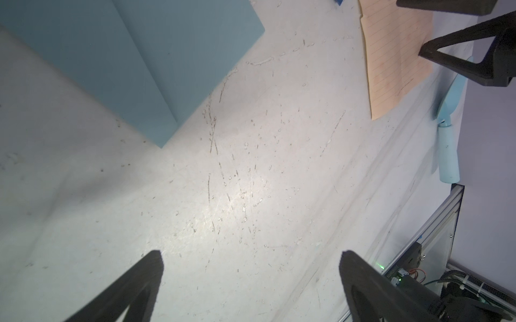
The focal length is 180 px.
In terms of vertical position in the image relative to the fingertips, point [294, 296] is further down.
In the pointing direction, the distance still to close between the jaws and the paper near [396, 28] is 18.7 cm.
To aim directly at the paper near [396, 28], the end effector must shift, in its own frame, up.
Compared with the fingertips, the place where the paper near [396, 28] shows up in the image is higher.
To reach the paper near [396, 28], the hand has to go right.
